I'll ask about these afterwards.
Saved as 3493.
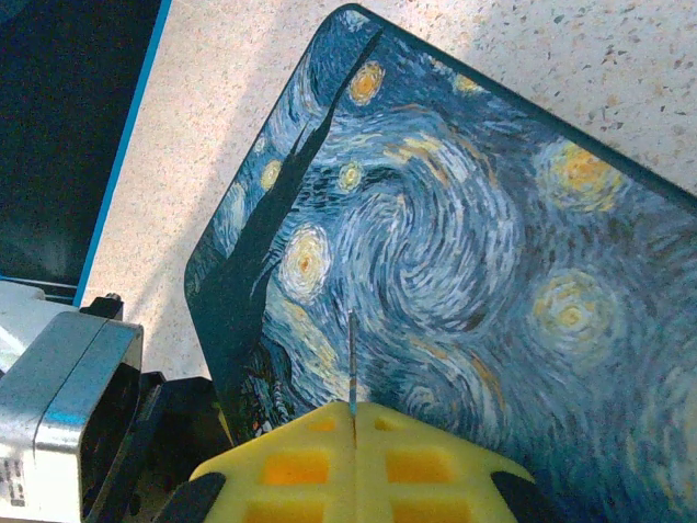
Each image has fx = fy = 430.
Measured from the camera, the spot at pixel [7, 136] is fifty-two centimetres away.
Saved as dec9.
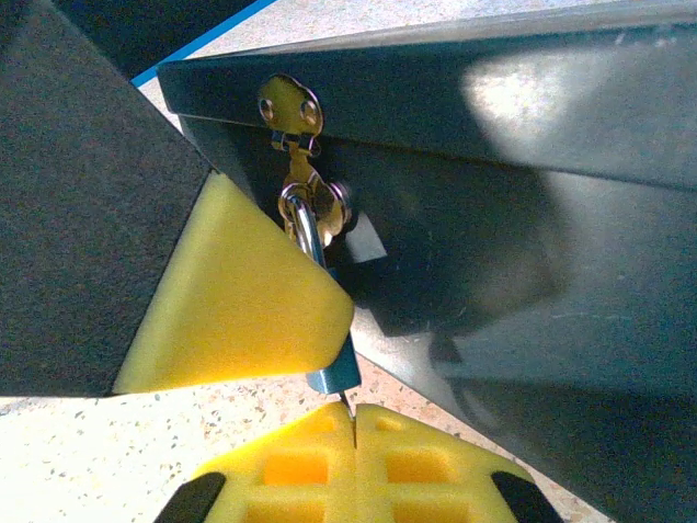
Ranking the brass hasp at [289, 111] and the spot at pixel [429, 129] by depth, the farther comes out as the brass hasp at [289, 111].
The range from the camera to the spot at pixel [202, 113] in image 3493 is thirty-nine centimetres.
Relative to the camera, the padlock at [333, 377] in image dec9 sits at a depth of nine centimetres.
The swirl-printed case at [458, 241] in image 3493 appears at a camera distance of nine centimetres.
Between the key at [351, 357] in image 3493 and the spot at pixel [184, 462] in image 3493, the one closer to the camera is the key at [351, 357] in image 3493.
